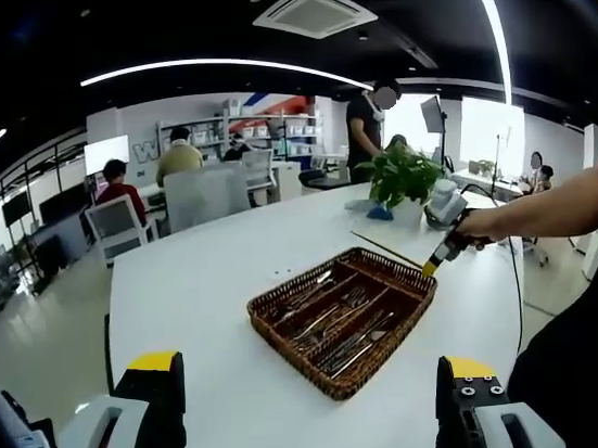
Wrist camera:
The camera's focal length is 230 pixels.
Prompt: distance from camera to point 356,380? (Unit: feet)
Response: 0.8 ft

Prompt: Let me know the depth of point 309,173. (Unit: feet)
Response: 7.0 ft

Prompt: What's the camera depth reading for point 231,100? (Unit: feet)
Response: 13.5 ft

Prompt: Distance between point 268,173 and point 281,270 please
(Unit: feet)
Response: 8.3 ft

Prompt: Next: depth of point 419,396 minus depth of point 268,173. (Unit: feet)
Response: -9.0 ft

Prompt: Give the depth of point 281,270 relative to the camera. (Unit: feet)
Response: 2.0 ft

